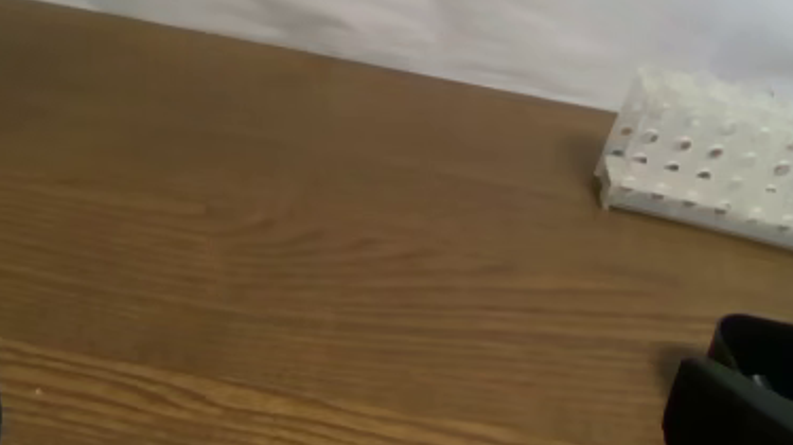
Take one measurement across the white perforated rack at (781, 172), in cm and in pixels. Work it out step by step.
Real size ~ 9.7 cm
Opposite edges: (743, 236), (777, 98)
Apparent size = sqrt((777 - 743)**2 + (236 - 98)**2) = 142 px
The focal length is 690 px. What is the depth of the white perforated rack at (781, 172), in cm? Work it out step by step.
Depth = focal length * real size / apparent size = 690 * 9.7 / 142 = 47.1 cm
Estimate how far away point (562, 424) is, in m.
0.319
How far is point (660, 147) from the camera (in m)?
0.460
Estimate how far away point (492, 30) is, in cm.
61.9
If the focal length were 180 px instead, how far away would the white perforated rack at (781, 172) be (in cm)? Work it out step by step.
Depth = focal length * real size / apparent size = 180 * 9.7 / 142 = 12.3 cm
